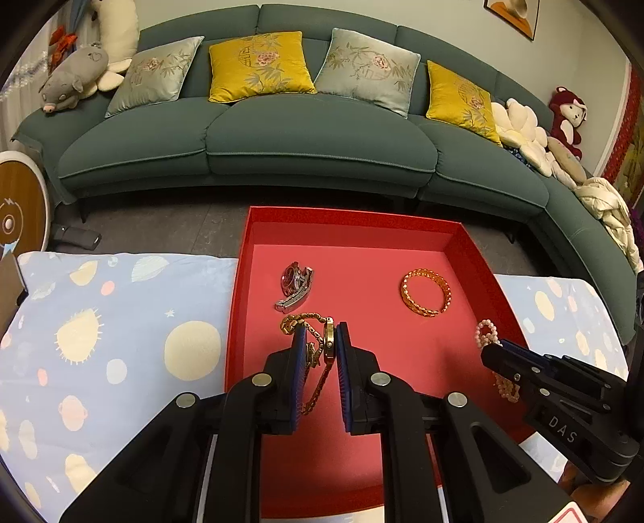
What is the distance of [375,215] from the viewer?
245 mm

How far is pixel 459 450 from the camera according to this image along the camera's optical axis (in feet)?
0.145

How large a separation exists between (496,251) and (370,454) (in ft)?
3.844

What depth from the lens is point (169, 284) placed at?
0.208 m

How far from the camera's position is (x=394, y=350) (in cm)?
20.2

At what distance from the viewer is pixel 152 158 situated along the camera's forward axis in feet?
1.820

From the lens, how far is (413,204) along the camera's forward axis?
91.6 centimetres

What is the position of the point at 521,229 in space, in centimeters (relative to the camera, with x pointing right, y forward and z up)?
(114.4, 109.4, 23.9)

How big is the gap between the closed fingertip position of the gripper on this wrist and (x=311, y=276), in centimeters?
10.5

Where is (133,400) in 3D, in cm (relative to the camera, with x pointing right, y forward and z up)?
(-15.0, 13.4, -10.2)

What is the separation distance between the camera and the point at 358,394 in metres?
0.070

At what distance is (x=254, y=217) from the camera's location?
23.0cm

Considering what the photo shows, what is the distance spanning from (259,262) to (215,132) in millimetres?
560

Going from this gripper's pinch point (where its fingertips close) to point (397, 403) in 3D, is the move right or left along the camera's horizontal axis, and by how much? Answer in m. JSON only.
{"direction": "right", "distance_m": 0.021}

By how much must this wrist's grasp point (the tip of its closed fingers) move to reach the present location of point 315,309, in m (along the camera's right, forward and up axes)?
(-0.007, 0.087, 0.000)

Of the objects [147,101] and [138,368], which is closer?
[138,368]

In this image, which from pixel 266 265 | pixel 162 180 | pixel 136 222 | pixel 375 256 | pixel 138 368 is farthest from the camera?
pixel 136 222

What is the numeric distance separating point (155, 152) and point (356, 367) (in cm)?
78.8

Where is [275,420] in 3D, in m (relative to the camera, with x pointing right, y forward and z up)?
(-0.014, 0.062, -0.043)

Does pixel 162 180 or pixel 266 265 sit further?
pixel 162 180

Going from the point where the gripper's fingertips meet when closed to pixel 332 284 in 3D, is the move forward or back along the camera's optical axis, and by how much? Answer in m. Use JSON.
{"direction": "forward", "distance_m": 0.108}

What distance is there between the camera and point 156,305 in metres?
0.191

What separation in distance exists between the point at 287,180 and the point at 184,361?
25.34 inches

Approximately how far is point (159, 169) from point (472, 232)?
4.238 feet

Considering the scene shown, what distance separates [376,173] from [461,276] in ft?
1.701

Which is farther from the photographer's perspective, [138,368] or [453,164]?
[453,164]

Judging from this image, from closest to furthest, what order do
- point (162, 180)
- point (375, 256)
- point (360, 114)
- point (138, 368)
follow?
point (138, 368) → point (375, 256) → point (162, 180) → point (360, 114)
